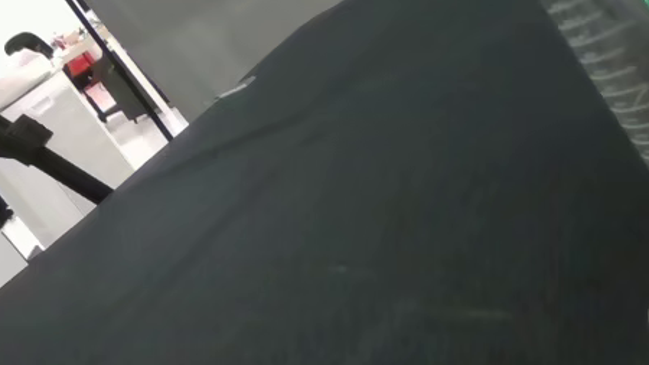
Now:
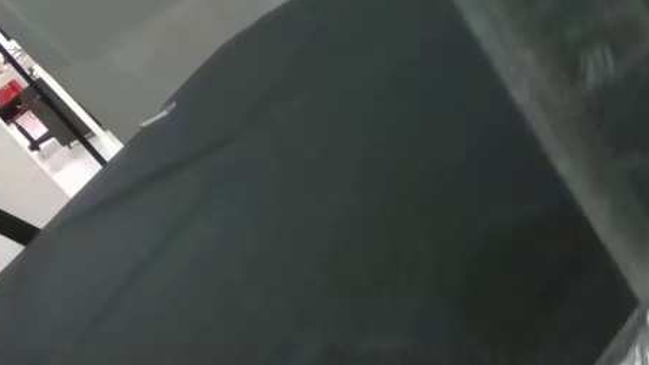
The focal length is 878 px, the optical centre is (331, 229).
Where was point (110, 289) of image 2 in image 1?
[184, 248]
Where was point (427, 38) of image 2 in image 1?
[528, 21]
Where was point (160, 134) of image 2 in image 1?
[239, 105]
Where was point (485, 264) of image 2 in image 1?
[594, 244]
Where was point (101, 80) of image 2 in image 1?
[175, 55]
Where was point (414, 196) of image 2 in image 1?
[513, 174]
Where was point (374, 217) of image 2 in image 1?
[468, 192]
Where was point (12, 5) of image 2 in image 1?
out of view
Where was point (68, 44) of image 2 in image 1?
[146, 17]
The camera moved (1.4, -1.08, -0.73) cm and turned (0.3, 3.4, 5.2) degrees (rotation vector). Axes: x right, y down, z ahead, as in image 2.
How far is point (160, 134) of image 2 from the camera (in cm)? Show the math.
In image 1: (239, 105)
Lens distortion: small
Without the rotation = (239, 105) rotated by (-0.3, -3.4, -5.2) degrees = (175, 120)
Disparity in x = 175 - 160 = 15 px
Pixels from centre = 175 - 331 = -156 px
Depth = (focal length × move right - pixels from centre × move ahead) / disparity = (878 × 1.4 - (-156) × (-0.73)) / 15 = (1229.2 - 113.88) / 15 = 1115.32 / 15 = 74.4 cm
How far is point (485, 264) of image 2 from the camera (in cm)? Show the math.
In image 1: (594, 244)
Lens distortion: small
Without the rotation = (594, 244) rotated by (-0.3, -3.4, -5.2) degrees = (539, 227)
Disparity in x = 539 - 485 = 54 px
Pixels from centre = 539 - 331 = 208 px
Depth = (focal length × move right - pixels from centre × move ahead) / disparity = (878 × 1.4 - 208 × (-0.73)) / 54 = (1229.2 - (-151.84)) / 54 = 1381.04 / 54 = 25.6 cm
